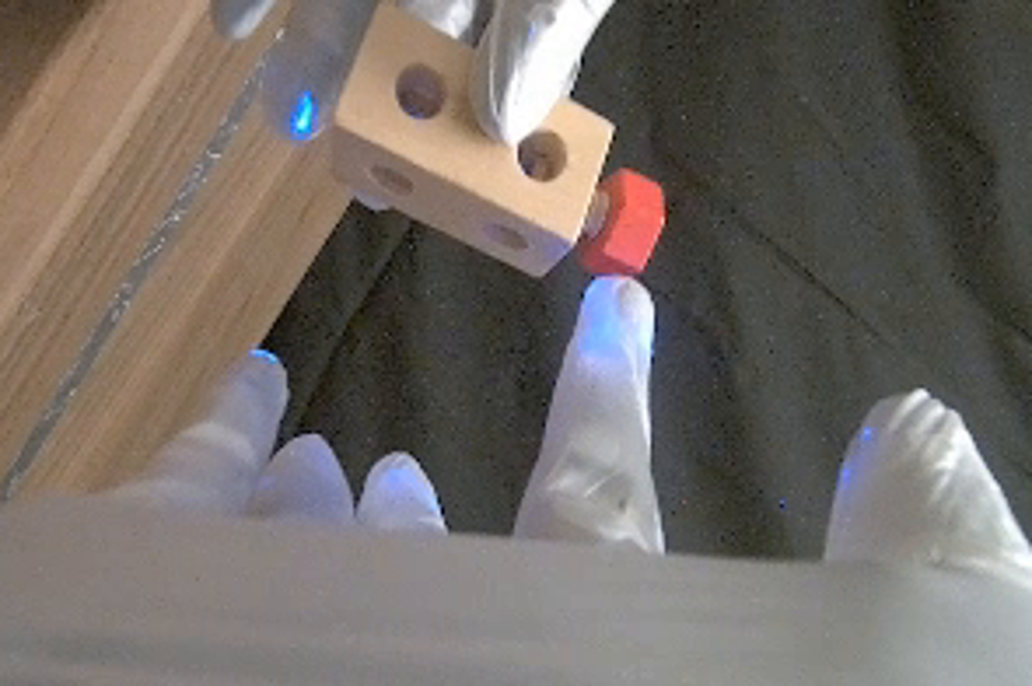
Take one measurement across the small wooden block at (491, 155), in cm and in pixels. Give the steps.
Physical span ~ 6.2 cm
Endpoints: (349, 85), (590, 205)
Span in pixels = sqrt((590 - 349)**2 + (205 - 85)**2) = 269 px
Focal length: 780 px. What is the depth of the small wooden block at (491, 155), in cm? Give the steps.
Distance = focal length * physical span / span in pixels = 780 * 6.2 / 269 = 18.0 cm
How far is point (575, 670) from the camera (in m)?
0.07
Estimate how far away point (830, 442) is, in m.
0.71
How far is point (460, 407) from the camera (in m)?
0.68
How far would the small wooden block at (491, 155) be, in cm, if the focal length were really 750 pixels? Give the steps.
Distance = focal length * physical span / span in pixels = 750 * 6.2 / 269 = 17.3 cm
